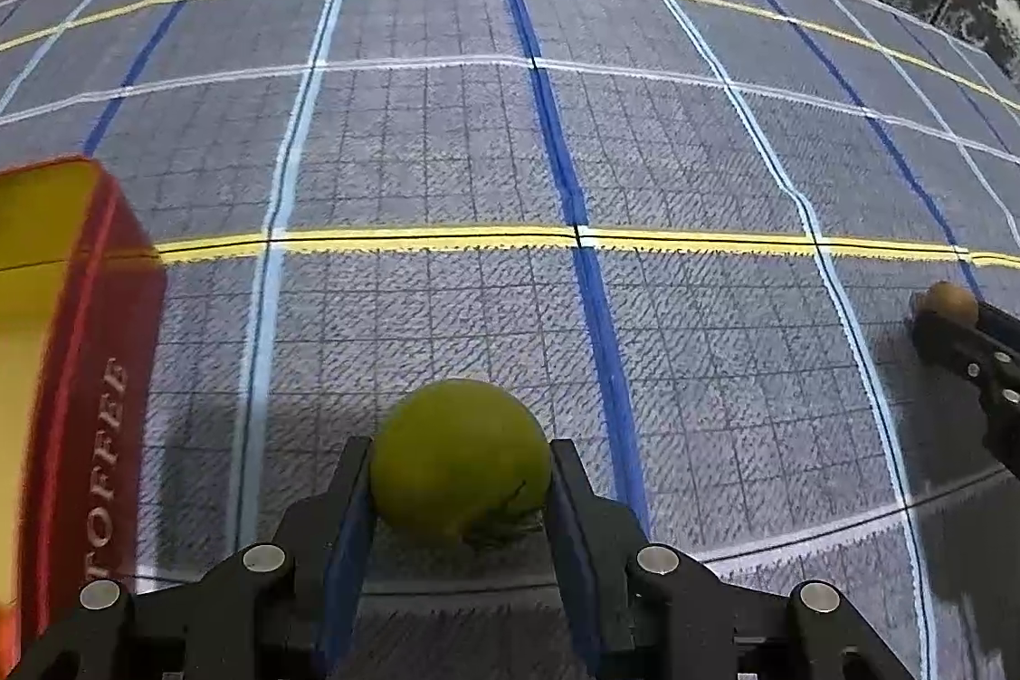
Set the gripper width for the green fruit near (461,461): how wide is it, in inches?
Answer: ~1.3in
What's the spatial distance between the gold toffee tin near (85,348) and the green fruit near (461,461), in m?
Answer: ~0.095m
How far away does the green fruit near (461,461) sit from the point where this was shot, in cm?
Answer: ~9.5cm
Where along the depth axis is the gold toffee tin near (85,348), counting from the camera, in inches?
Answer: ~4.5in
